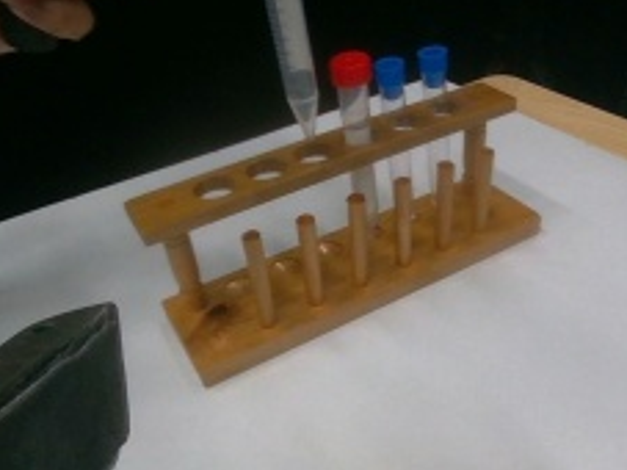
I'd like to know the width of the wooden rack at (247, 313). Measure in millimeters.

102 mm

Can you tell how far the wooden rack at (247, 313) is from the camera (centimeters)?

34.4 cm

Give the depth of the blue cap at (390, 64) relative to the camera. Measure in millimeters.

334 mm

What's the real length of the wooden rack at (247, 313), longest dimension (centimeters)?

19.6 cm

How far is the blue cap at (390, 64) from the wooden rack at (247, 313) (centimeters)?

16.1 cm

